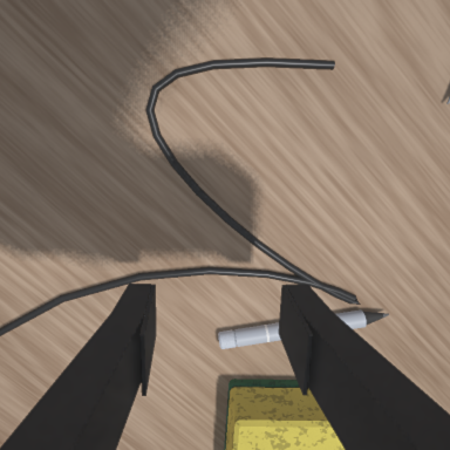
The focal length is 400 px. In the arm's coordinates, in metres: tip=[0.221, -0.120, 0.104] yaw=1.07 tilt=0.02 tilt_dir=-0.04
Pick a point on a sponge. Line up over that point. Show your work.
Sponge: pixel (275, 417)
Where the gripper would land: (210, 255)
Error right in the image ≈ 0.031 m
Error up in the image ≈ -0.073 m
Image right, in the arm's axes = (cos(yaw), sin(yaw)) = (cos(1.07), sin(1.07)) = (0.480, 0.877)
Image up, in the arm's axes = (-sin(yaw), cos(yaw)) = (-0.877, 0.480)
Move = error right × image right + error up × image up = 0.031 × (0.480, 0.877) + (-0.073) × (-0.877, 0.480) = (0.079, -0.008) m
New position = tip + move = (0.221, -0.120) + (0.079, -0.008) = (0.300, -0.128) m
Length of the move = √(0.079² + (-0.008)²) = 0.079 m
Lined up already (within 0.02 m)? 0.079 ≥ 0.02, so no
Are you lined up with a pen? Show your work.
Pen: pixel (272, 329)
Where the gripper would land: (210, 255)
Error right in the image ≈ 0.032 m
Error up in the image ≈ -0.038 m
Image right, in the arm's axes = (cos(yaw), sin(yaw)) = (cos(1.07), sin(1.07)) = (0.480, 0.877)
Image up, in the arm's axes = (-sin(yaw), cos(yaw)) = (-0.877, 0.480)
Move = error right × image right + error up × image up = 0.032 × (0.480, 0.877) + (-0.038) × (-0.877, 0.480) = (0.049, 0.010) m
New position = tip + move = (0.221, -0.120) + (0.049, 0.010) = (0.270, -0.110) m
Length of the move = √(0.049² + 0.010²) = 0.050 m
Lined up (within 0.02 m)? 0.050 ≥ 0.02, so no
